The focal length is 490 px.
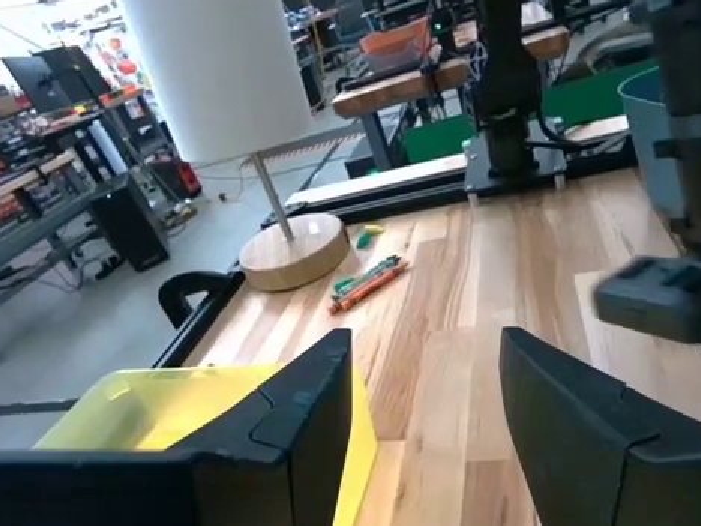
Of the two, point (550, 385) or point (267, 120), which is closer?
point (550, 385)

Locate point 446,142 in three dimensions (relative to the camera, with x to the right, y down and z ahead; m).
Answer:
(0.321, -0.399, 1.594)

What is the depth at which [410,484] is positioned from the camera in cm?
31.1

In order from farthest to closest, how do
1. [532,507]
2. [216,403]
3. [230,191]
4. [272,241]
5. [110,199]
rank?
[230,191], [110,199], [272,241], [216,403], [532,507]

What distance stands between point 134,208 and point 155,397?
3.335m

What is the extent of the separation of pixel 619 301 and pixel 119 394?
40.6cm

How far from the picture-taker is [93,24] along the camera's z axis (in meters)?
5.177

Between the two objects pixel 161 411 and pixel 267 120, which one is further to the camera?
pixel 267 120

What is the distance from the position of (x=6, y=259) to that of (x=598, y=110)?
136.80 inches

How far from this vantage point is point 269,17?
1.604ft

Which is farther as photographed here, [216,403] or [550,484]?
[216,403]

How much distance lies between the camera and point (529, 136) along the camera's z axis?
0.600m

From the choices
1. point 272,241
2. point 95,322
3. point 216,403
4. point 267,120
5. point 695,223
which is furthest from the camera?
point 95,322

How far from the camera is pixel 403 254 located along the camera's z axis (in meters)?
0.577

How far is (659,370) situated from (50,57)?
15.897 ft

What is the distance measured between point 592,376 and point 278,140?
1.607 ft

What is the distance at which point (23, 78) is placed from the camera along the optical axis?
3.983 m

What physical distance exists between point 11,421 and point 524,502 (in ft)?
9.224

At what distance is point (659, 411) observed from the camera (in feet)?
0.211

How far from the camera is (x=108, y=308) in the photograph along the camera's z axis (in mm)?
3185

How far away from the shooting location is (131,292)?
130.23 inches

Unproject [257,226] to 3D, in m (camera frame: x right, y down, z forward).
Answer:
(-0.659, -0.263, 3.560)

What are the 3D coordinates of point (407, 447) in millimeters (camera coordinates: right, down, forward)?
(41, 129, 338)
